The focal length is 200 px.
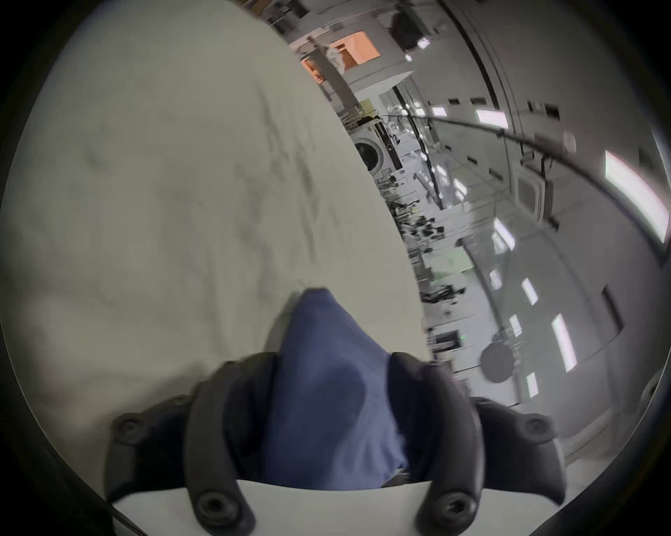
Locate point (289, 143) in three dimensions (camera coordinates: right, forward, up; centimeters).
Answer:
(-5.3, 19.5, 14.3)

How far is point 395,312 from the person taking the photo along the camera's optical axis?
0.452 m

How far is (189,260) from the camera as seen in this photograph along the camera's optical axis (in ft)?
0.246

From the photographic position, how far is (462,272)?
16.334ft

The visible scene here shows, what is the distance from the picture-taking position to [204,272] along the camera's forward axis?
3.19 inches

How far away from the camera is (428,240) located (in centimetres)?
507.2

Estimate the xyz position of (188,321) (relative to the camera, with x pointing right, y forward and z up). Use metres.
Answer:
(-0.063, 0.067, -0.023)

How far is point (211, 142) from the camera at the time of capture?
95mm

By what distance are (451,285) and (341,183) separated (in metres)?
5.002

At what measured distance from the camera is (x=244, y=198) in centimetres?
11.6

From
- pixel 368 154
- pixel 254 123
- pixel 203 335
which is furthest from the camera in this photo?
pixel 368 154

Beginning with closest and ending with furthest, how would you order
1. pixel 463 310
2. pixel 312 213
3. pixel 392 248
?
pixel 312 213
pixel 392 248
pixel 463 310

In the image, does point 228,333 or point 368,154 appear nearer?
point 228,333

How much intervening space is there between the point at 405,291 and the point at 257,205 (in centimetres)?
68.6

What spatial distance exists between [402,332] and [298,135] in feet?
1.550

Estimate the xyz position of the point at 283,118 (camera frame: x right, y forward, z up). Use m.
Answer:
(-0.067, 0.199, 0.190)

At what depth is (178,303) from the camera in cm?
6.5

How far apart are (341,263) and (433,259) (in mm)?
6401

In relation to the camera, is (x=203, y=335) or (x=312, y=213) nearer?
(x=203, y=335)

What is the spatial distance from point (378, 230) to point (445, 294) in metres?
4.606

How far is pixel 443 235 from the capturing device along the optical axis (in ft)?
23.003

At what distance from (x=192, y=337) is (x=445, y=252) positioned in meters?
7.233

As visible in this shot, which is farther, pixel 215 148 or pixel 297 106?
pixel 297 106
